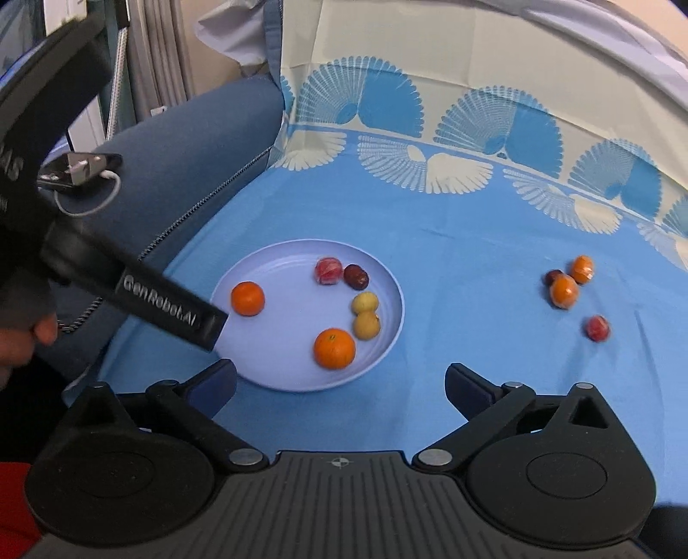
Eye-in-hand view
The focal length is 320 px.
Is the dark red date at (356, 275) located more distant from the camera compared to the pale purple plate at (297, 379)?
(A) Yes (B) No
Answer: (A) Yes
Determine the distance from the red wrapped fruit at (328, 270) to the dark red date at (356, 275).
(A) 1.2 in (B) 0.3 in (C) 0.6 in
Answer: (A) 1.2 in
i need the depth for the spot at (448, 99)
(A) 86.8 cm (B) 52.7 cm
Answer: (B) 52.7 cm
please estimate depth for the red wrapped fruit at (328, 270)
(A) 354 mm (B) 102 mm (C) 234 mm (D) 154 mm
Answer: (A) 354 mm
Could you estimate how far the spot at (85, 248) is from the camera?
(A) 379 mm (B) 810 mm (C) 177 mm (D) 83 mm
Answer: (D) 83 mm
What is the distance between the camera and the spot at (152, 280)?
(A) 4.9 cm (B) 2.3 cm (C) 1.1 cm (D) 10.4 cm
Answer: (D) 10.4 cm
